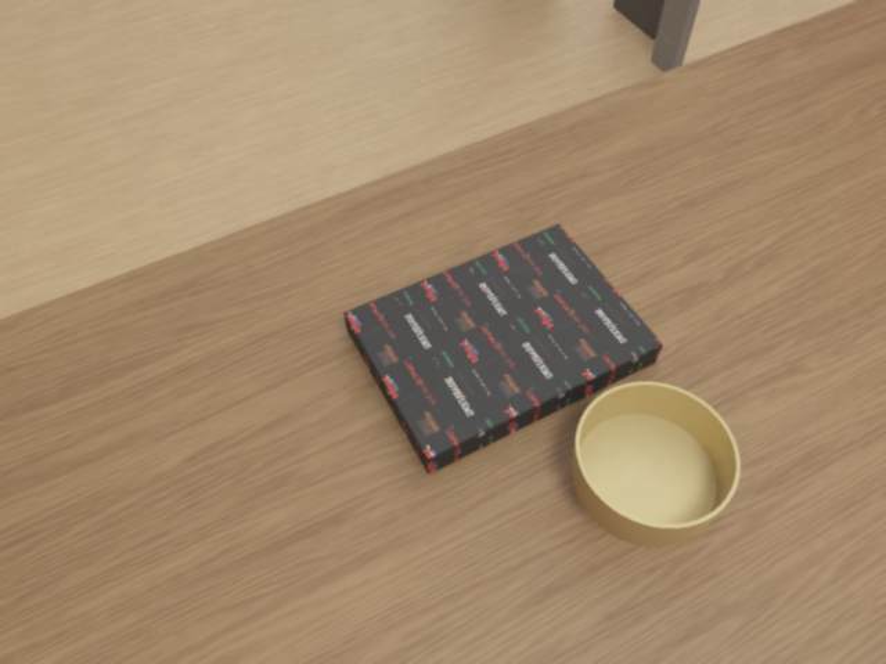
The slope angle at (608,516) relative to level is 87 degrees.
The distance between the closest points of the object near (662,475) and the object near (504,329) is 0.021 meters.
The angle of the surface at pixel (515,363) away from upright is 90 degrees.
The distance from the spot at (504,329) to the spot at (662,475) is 0.156 meters.
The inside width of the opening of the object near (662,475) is 0.103 meters.
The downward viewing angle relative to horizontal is 54 degrees.
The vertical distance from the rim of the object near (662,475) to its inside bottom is 0.037 meters.
